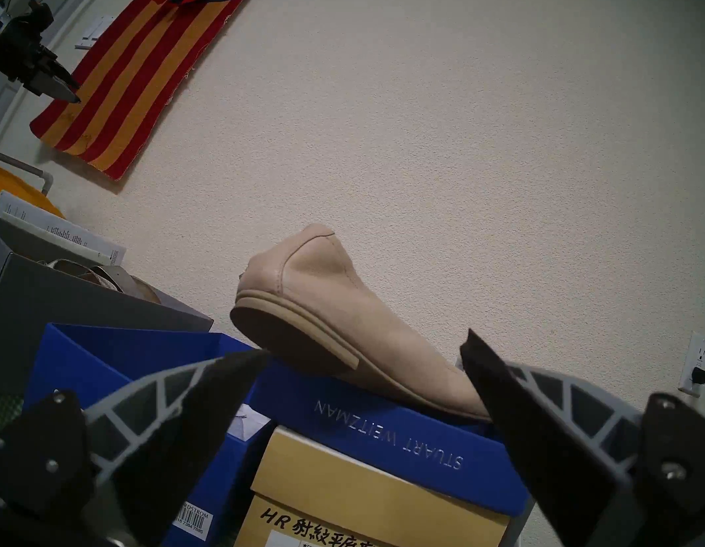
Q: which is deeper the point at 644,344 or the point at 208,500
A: The point at 644,344.
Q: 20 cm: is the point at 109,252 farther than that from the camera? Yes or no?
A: Yes.
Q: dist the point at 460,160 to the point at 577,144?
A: 23.2 cm.
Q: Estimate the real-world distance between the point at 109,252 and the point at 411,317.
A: 47.6 cm.
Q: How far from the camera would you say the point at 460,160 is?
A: 54.2 cm.
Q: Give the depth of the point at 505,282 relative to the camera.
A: 50.6 cm.
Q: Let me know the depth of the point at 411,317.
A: 50.8 cm.
